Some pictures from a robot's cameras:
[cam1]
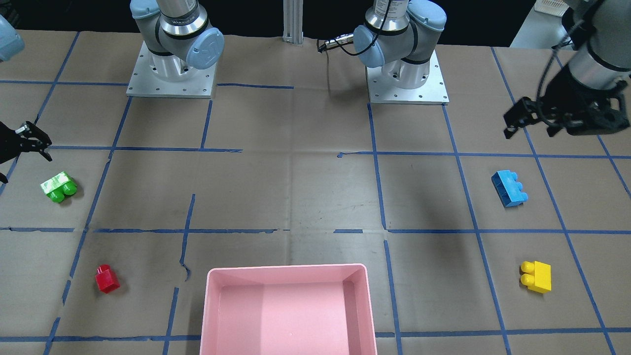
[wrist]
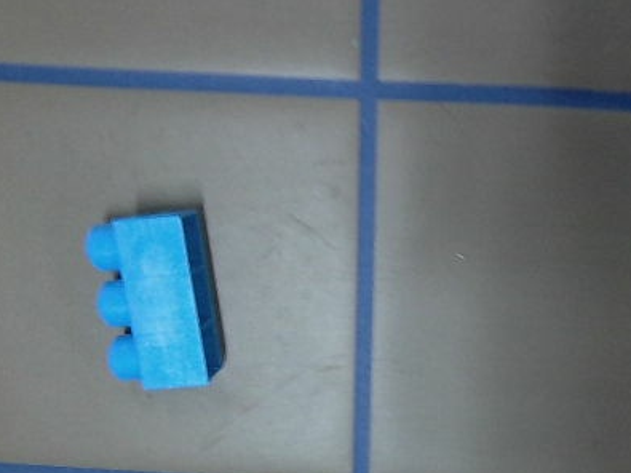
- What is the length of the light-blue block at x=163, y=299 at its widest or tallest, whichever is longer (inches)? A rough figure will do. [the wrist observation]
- Approximately 4 inches.
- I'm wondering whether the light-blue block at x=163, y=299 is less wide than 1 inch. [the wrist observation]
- no
